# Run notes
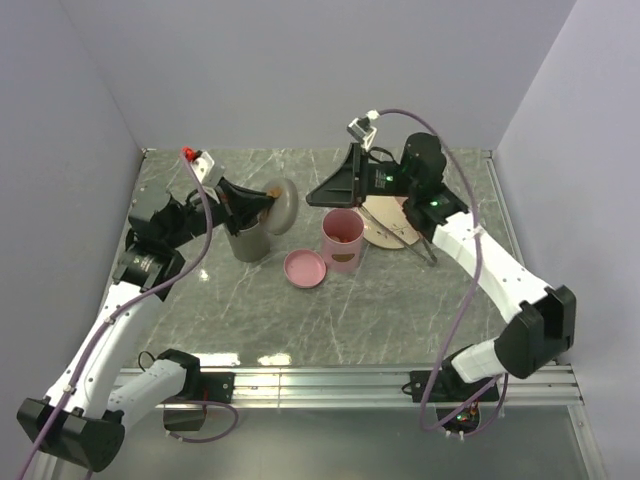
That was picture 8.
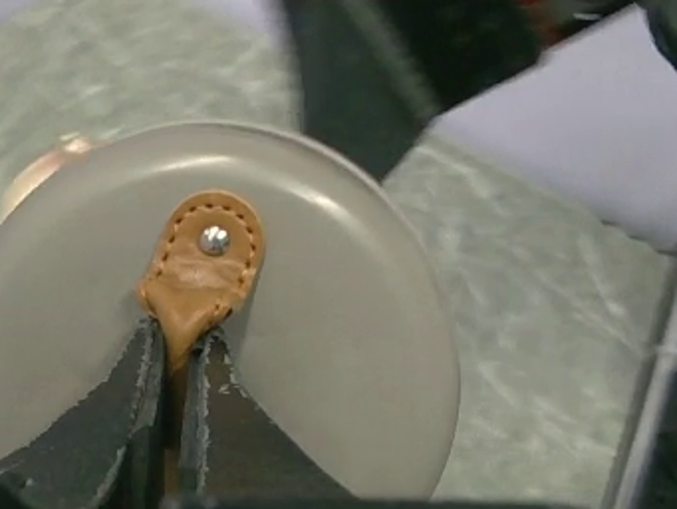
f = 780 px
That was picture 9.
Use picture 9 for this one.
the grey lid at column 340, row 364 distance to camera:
15.4 centimetres
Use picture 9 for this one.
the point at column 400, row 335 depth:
15.6 centimetres
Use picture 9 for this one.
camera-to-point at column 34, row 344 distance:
14.7 centimetres
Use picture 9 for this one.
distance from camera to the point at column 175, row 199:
14.8 centimetres
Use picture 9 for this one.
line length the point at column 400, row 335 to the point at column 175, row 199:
5.1 centimetres
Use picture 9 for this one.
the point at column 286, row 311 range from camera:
15.2 centimetres
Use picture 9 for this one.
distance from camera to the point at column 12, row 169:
64.3 centimetres
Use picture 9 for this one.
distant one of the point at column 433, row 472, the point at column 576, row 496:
the point at column 576, row 496
